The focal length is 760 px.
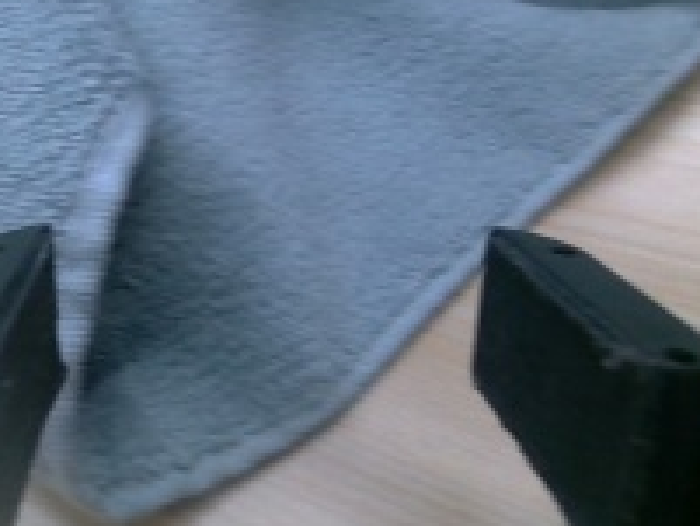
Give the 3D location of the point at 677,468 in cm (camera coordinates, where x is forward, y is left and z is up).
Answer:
(7.4, -2.8, -1.8)

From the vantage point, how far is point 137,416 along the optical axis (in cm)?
14.5

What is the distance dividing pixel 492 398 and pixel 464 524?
46 mm

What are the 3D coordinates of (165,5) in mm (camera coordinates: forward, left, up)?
(165, 41, 59)

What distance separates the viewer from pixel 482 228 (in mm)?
174

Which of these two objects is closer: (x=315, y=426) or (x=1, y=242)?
(x=1, y=242)

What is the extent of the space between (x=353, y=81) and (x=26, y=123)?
0.088 meters

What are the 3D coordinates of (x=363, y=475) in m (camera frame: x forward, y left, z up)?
(0.142, -0.002, -0.039)

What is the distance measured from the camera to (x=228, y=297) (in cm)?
15.5

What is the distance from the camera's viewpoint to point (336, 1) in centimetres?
19.9

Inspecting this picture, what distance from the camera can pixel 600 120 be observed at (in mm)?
192

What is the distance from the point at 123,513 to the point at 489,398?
0.235 feet

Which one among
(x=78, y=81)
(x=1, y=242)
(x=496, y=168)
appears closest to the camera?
(x=1, y=242)

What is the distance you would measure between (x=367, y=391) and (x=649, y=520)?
0.265 feet

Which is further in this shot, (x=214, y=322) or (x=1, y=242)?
(x=214, y=322)

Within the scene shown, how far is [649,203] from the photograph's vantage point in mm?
184

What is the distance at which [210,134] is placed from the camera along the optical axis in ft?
0.523

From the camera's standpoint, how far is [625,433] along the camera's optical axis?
74 millimetres

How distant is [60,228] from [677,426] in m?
0.092

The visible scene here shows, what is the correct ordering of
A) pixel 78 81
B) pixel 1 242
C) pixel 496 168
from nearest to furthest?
pixel 1 242 < pixel 78 81 < pixel 496 168

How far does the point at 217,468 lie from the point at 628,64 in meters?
0.139

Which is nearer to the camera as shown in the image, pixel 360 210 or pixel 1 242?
pixel 1 242

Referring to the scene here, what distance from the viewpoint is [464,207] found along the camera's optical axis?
0.177 meters
